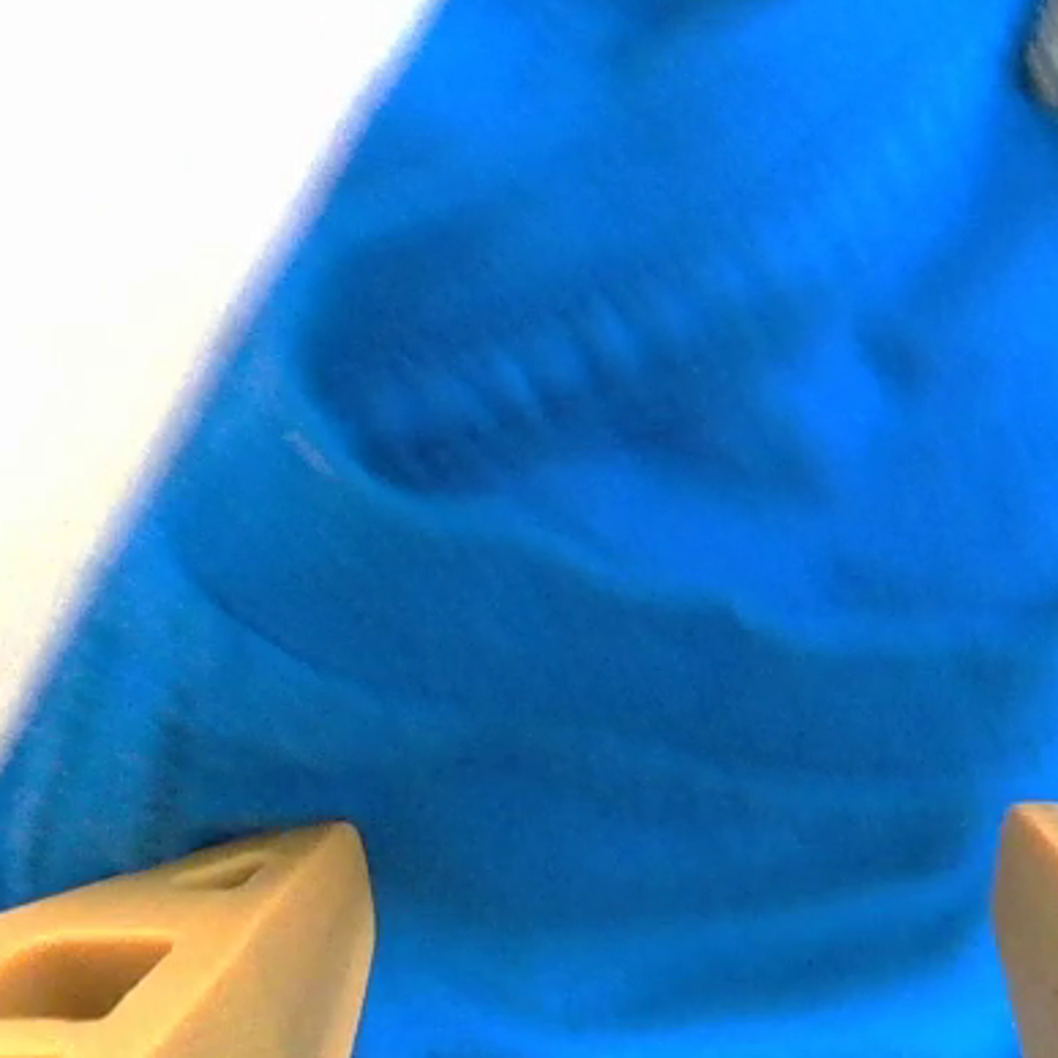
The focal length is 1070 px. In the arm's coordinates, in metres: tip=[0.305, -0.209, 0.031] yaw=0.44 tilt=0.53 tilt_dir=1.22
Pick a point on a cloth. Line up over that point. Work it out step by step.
Cloth: at (756, 456)
Spot straight below the gripper: (645, 828)
Gap right in the picture ≈ 0.009 m
Gap up in the picture ≈ 0.036 m
Picture right, in the arm's axes = (cos(yaw), sin(yaw)) = (cos(0.44), sin(0.44)) = (0.905, 0.426)
Picture up, in the arm's axes = (-sin(yaw), cos(yaw)) = (-0.426, 0.905)
Move = gap right * picture right + gap up * picture up = 0.009 * (0.905, 0.426) + 0.036 * (-0.426, 0.905) = (-0.007, 0.036) m
Goal = tip + move = (0.305, -0.209) + (-0.007, 0.036) = (0.298, -0.173) m
Length of the move = sqrt((-0.007)^2 + 0.036^2) = 0.037 m
Lined up already (within 0.02 m)? 0.037 >= 0.02, so no
